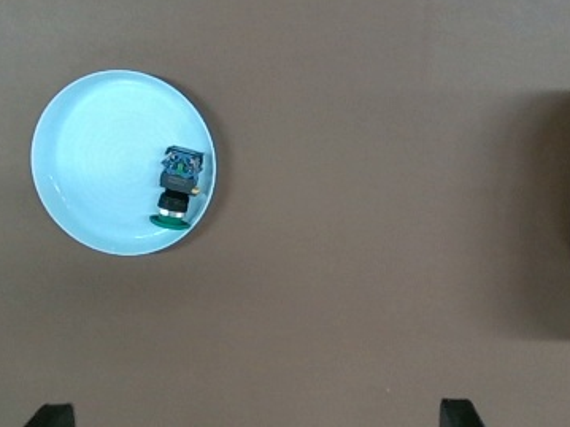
Prompt: Tell me the distance from the camera to the spot at (216, 219). I need it in inches.
Response: 24.7

Prompt: Give the depth of the spot at (413, 245) relative to the camera. I need it in inches.
Response: 24.4

Prompt: At what distance from the camera does the spot at (91, 186) appear, in inches?
Response: 24.6

Prompt: Estimate the camera's range to the spot at (42, 334). I need it in inches.
Response: 26.3

Prompt: Give me the range from the camera to the spot at (554, 126). I need it in inches.
Response: 23.0

Prompt: Depth reading at the spot at (35, 245), in inches?
Response: 25.5

Prompt: The spot at (554, 126) and the spot at (413, 245): distance, in inches?
Response: 7.0

Prompt: what is distance of the spot at (439, 375) to the camera
I need it in inches.
Response: 25.5

